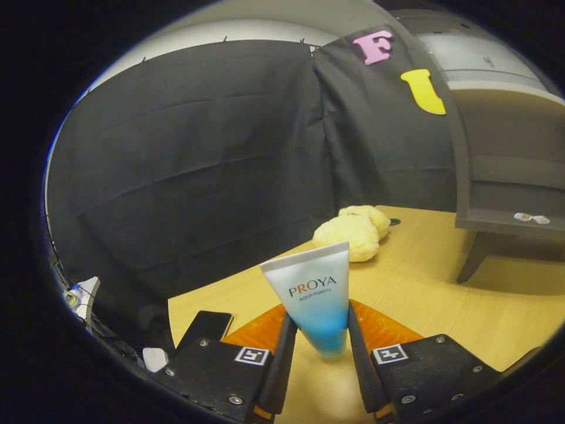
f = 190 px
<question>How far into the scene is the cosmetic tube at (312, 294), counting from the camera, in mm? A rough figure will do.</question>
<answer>102</answer>
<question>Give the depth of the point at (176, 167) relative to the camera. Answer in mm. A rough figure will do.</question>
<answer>688</answer>
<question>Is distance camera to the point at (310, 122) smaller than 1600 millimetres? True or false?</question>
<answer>True.</answer>
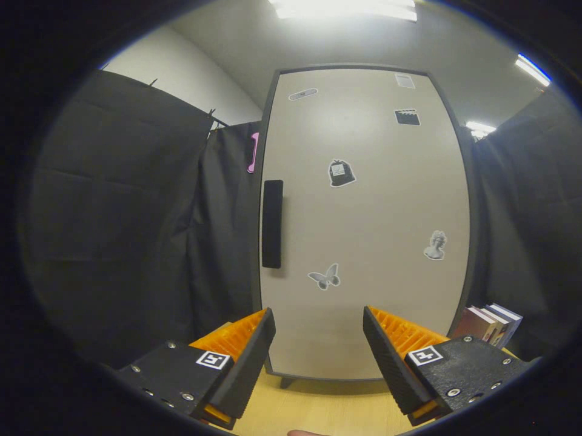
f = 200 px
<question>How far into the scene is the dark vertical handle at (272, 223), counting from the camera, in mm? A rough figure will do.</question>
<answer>272</answer>
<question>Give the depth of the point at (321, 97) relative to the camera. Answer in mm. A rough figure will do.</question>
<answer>289</answer>
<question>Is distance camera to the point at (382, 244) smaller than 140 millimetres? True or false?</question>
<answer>False.</answer>
